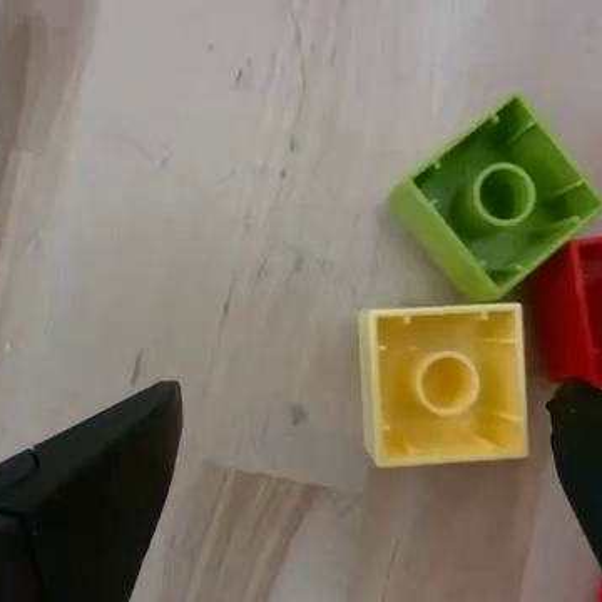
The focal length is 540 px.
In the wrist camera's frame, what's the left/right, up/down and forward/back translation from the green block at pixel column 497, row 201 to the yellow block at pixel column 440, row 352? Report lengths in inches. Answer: 0.5in to the left, then 1.3in down, then 0.2in back
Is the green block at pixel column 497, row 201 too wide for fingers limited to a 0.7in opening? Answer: yes
